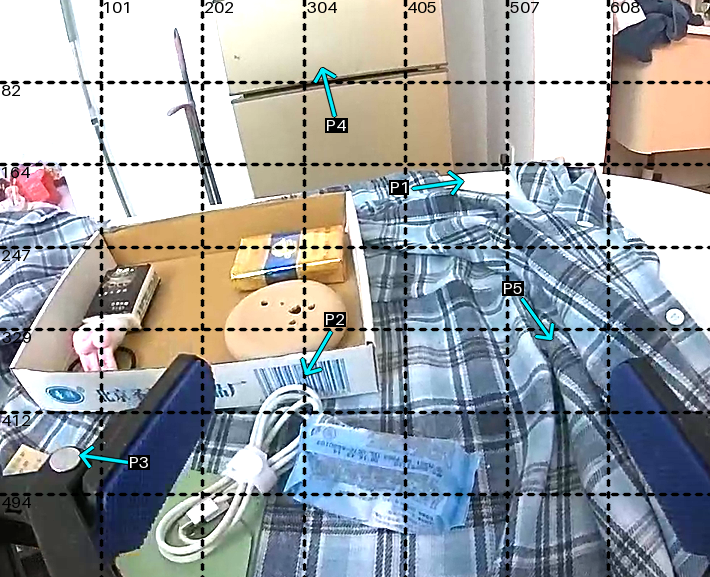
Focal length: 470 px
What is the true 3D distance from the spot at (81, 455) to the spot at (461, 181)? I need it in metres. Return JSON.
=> {"value_m": 0.464}
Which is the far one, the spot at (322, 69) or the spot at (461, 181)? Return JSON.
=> {"value": "spot at (322, 69)"}
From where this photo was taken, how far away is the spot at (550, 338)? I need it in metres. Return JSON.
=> {"value_m": 0.259}
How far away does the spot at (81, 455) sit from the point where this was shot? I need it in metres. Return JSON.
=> {"value_m": 0.073}
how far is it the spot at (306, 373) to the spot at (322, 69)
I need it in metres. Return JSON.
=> {"value_m": 0.932}
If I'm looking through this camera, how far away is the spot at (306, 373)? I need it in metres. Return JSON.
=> {"value_m": 0.252}
